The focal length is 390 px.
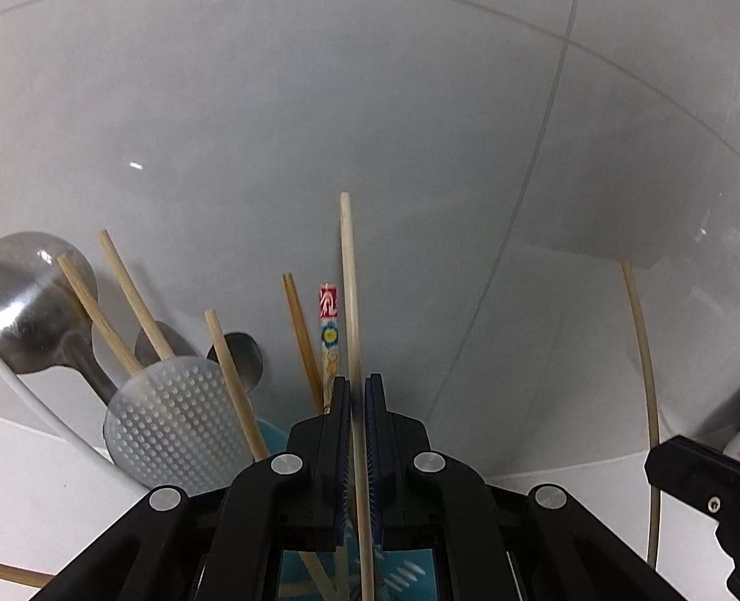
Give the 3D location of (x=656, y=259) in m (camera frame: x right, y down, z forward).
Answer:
(0.181, -0.025, 0.196)

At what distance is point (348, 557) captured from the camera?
0.550 ft

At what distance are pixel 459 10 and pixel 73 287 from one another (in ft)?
0.580

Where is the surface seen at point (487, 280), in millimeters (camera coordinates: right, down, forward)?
(60, -10, 194)

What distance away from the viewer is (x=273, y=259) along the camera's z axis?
175mm

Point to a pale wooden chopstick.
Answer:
(352, 325)

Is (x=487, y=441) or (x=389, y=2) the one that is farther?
(x=487, y=441)

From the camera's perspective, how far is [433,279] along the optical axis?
190mm

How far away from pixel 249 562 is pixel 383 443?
43 mm

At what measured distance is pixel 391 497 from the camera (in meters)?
0.074

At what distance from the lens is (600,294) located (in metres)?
0.208

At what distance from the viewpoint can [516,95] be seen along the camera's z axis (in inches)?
5.42

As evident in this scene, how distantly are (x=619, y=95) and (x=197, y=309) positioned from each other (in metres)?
0.237

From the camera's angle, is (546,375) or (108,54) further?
(546,375)

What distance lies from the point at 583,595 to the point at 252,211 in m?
0.169

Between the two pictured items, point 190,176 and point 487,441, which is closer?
point 190,176

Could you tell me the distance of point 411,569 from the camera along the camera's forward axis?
18.5 centimetres

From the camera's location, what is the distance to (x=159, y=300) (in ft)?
0.596
